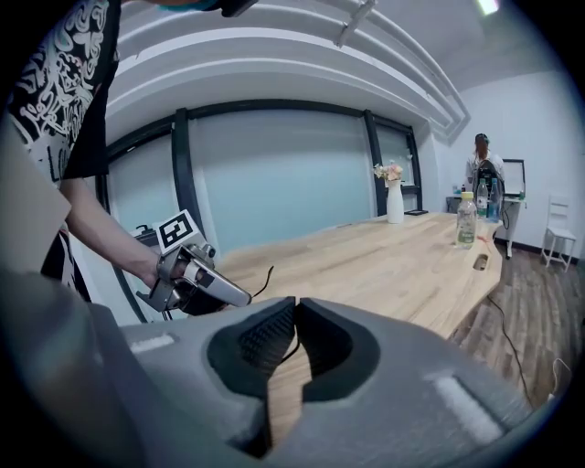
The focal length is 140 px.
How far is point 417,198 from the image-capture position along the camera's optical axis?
5.257ft

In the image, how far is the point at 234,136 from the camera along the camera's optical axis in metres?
0.90

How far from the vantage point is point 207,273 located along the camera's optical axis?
0.567 feet

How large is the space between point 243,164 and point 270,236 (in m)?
0.60

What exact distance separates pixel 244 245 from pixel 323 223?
2.290ft

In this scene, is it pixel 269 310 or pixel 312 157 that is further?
pixel 312 157

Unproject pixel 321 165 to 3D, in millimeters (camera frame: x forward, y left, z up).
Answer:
(1135, -227, 558)

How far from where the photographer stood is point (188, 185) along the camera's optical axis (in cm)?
77.4

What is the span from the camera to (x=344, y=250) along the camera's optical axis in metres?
0.47

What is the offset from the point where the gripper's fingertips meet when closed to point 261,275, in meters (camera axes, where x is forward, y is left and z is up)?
(0.294, 0.094, -0.087)

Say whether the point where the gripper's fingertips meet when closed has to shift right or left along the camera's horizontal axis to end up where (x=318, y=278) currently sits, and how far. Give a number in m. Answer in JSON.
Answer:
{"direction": "right", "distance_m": 0.066}

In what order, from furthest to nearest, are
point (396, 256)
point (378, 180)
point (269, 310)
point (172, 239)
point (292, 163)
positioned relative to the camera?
point (378, 180) → point (292, 163) → point (396, 256) → point (172, 239) → point (269, 310)

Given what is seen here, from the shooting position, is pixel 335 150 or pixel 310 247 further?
pixel 335 150

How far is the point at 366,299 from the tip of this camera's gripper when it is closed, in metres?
0.21

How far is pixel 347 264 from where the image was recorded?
0.38 m

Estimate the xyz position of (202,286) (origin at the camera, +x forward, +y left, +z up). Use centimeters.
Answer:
(16.4, 13.0, -8.0)

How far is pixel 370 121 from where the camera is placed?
1.10 metres

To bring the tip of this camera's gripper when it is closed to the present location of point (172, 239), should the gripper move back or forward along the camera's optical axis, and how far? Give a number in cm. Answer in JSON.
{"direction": "forward", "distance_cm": 6.3}

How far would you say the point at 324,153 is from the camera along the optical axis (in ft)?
3.69

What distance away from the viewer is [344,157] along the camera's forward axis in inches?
46.75

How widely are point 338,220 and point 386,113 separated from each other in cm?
137.8

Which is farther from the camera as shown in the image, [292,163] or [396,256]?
[292,163]

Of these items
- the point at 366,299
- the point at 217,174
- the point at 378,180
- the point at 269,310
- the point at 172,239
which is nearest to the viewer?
the point at 269,310

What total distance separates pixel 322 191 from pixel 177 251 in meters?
1.15

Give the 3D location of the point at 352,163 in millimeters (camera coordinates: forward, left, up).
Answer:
(1222, -558, 651)

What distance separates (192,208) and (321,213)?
1.01 metres

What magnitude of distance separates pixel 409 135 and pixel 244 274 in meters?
2.48
